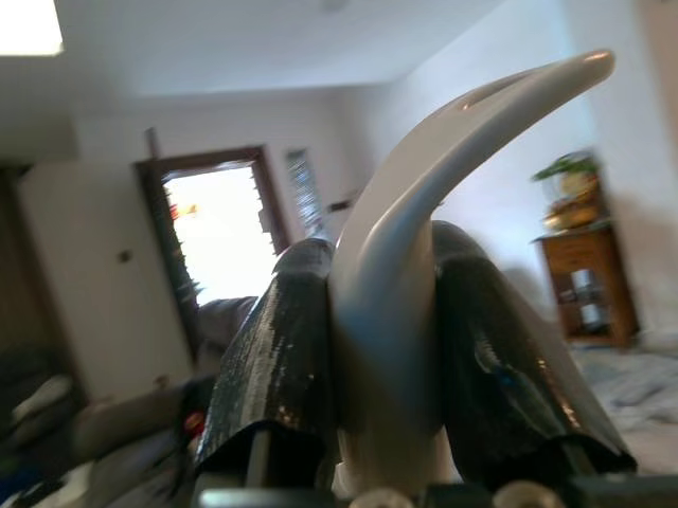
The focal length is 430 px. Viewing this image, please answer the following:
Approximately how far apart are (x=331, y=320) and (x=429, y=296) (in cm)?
1.6

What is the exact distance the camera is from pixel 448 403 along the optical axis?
64 mm

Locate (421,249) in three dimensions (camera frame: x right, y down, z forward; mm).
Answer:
(12, 0, 64)

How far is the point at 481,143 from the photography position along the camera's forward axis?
0.062m

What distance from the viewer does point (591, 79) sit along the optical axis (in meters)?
0.067

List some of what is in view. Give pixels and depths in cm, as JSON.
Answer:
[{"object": "curved handle", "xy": [424, 202], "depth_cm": 6.3}]

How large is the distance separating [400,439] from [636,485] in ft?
0.116

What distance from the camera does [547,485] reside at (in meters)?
0.068

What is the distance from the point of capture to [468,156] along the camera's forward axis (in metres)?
0.063

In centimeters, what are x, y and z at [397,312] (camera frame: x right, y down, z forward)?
(0.9, 1.0, 6.5)

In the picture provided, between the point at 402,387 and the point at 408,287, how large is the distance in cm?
1.7

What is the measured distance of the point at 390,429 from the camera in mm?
71

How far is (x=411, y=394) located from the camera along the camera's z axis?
69mm

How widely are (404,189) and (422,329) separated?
0.022 m

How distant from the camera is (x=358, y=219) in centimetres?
7.2
